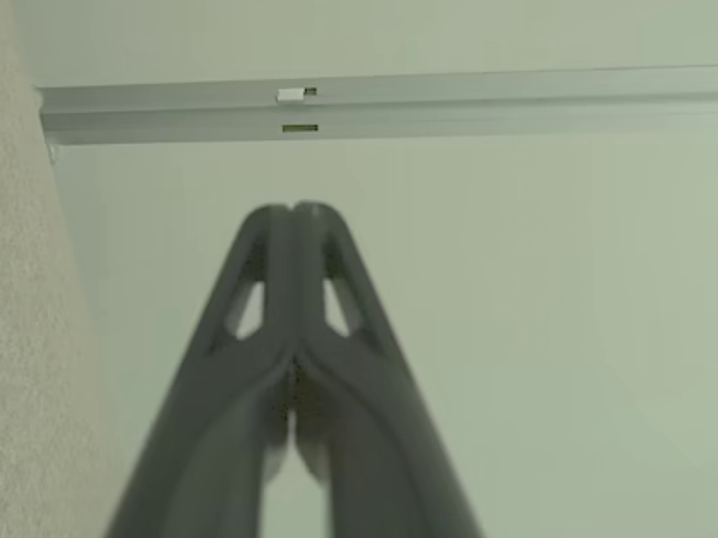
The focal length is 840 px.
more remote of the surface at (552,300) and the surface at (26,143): The surface at (552,300)
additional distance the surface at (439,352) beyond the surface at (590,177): 14.3 cm
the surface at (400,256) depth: 85.0 cm
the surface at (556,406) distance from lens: 98.2 cm
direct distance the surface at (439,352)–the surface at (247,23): 42.3 cm
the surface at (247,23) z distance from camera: 68.9 cm
